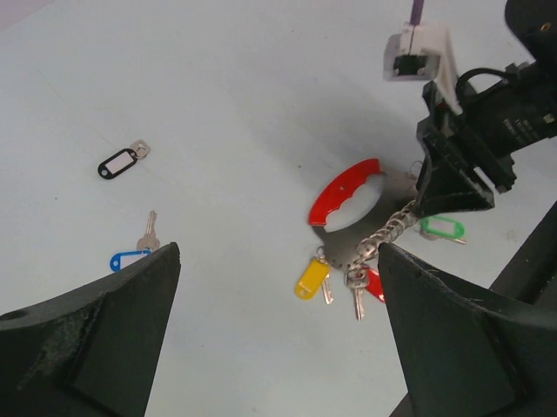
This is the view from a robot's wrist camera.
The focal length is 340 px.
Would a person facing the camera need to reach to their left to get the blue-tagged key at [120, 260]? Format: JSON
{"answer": "no"}

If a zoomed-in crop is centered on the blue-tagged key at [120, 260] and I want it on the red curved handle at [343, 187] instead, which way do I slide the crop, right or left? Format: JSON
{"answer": "right"}

